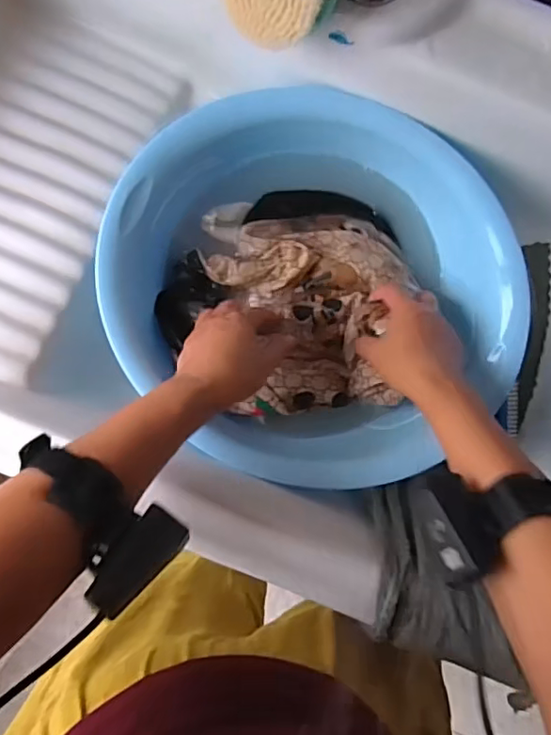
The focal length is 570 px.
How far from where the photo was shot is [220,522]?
462 millimetres

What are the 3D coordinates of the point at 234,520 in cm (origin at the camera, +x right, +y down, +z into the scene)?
(-3.3, 12.4, 46.7)

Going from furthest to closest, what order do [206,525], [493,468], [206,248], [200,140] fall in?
[206,248] > [200,140] > [206,525] > [493,468]

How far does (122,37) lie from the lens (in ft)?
1.85

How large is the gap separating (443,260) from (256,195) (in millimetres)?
204

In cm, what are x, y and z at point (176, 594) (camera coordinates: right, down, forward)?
(-10.3, 23.4, 59.5)

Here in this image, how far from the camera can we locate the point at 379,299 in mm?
563

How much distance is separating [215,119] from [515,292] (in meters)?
0.32

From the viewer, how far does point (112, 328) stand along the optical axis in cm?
51.9

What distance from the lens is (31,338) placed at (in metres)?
0.52

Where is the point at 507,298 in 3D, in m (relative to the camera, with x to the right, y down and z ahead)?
(0.217, -0.065, 0.542)

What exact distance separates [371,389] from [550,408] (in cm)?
20.6

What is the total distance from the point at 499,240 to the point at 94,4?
44.3 cm

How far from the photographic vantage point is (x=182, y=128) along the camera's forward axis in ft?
1.69

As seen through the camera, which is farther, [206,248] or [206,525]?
[206,248]

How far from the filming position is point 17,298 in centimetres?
52.9

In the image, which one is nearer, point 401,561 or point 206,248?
point 401,561

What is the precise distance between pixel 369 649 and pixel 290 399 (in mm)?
237

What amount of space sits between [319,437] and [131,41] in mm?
440

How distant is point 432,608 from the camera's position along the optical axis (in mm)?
470

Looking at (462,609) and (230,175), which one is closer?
(462,609)

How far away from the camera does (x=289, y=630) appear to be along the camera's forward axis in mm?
478

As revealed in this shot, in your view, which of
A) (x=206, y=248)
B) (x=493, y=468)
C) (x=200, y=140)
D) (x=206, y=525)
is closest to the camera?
(x=493, y=468)
